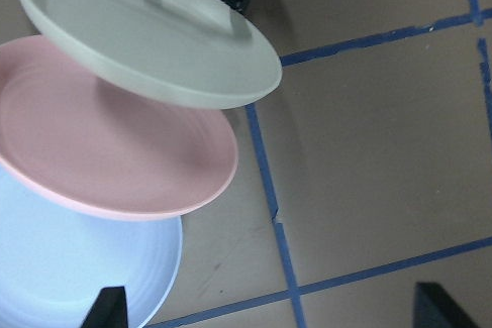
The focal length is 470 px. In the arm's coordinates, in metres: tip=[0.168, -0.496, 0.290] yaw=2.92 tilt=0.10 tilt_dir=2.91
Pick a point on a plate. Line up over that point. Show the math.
Plate: at (152, 33)
Where the gripper would land: (224, 177)
Error right in the picture ≈ -0.052 m
Error up in the picture ≈ 0.109 m
Picture right, in the arm's axes = (cos(yaw), sin(yaw)) = (cos(2.92), sin(2.92)) = (-0.976, 0.220)
Picture up, in the arm's axes = (-sin(yaw), cos(yaw)) = (-0.220, -0.976)
Move = error right × picture right + error up × picture up = -0.052 × (-0.976, 0.220) + 0.109 × (-0.220, -0.976) = (0.027, -0.118) m
New position = tip + move = (0.168, -0.496) + (0.027, -0.118) = (0.195, -0.614) m
Length of the move = √(0.027² + (-0.118)²) = 0.121 m
Lined up before the move (within 0.02 m)? 0.121 ≥ 0.02, so no
